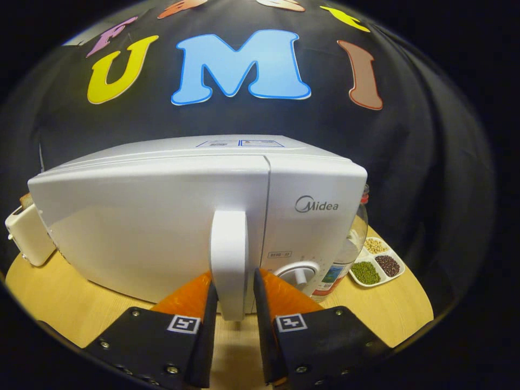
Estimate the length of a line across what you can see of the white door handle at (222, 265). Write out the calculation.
Actual size ≈ 2.1 cm
Edges: (209, 265), (246, 265)
Apparent size = 246 - 209 = 37 px
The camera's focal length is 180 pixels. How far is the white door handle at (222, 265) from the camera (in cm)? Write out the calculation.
Depth = focal length * actual size / apparent size = 180 * 2.1 / 37 = 10.2 cm
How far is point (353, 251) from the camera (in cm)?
16.0
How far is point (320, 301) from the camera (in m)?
0.217
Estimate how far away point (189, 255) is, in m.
0.129
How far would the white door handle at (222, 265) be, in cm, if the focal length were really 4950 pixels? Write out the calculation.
Depth = focal length * actual size / apparent size = 4950 * 2.1 / 37 = 280.9 cm
